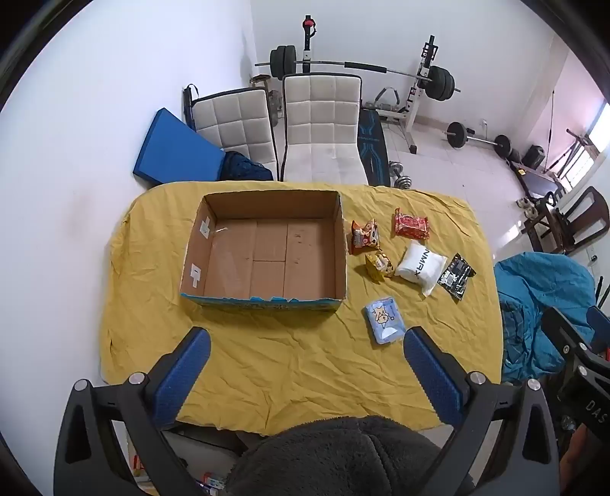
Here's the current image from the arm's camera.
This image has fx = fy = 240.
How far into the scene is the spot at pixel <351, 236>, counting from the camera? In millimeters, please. Roughly 593 millimeters from the viewpoint.
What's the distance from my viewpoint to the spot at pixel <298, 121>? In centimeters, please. 108.9 centimeters from the camera.
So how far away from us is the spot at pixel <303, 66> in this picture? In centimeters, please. I'd estimate 141.5 centimeters.
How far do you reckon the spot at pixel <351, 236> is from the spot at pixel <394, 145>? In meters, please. Just about 1.732 meters.
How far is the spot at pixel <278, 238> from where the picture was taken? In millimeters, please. Its depth is about 584 millimeters.
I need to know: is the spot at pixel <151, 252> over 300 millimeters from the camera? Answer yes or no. yes
